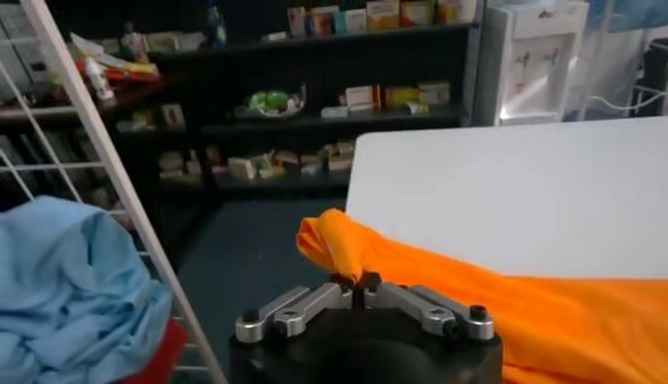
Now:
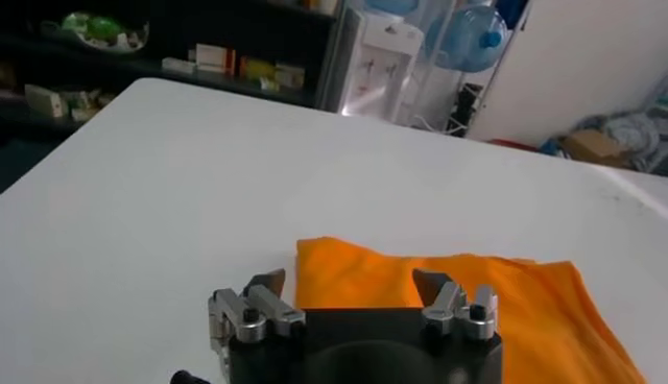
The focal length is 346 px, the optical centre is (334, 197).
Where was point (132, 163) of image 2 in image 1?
[401, 213]
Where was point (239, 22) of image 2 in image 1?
[379, 58]
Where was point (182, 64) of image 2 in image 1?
[336, 110]
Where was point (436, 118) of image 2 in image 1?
[615, 91]
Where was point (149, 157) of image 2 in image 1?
[410, 205]
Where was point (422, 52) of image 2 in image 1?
[588, 24]
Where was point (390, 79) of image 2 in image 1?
[553, 66]
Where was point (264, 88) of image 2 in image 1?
[414, 111]
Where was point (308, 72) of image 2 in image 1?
[453, 85]
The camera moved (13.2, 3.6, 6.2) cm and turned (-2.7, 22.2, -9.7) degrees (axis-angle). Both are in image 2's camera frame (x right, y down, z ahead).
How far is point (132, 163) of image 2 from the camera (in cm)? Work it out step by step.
Same point in image 1: (401, 213)
Lens distortion: small
With the camera's turn undone = (401, 213) rotated by (2.7, -22.2, 9.7) degrees = (264, 196)
Shift in x = 264 - 132 = 132 px
Pixels from centre = 264 - 334 = -70 px
Depth = (focal length * move right - pixels from centre * move ahead) / shift = (346 * 13.2 - (-70) * 6.2) / 132 = (4567.2 - (-434)) / 132 = 5001.2 / 132 = 37.9 cm
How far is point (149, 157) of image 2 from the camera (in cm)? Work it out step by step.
Same point in image 1: (410, 205)
Lens distortion: small
With the camera's turn undone = (410, 205) rotated by (2.7, -22.2, 9.7) degrees = (274, 190)
Shift in x = 274 - 149 = 125 px
Pixels from centre = 274 - 334 = -60 px
Depth = (focal length * move right - pixels from centre * move ahead) / shift = (346 * 13.2 - (-60) * 6.2) / 125 = (4567.2 - (-372)) / 125 = 4939.2 / 125 = 39.5 cm
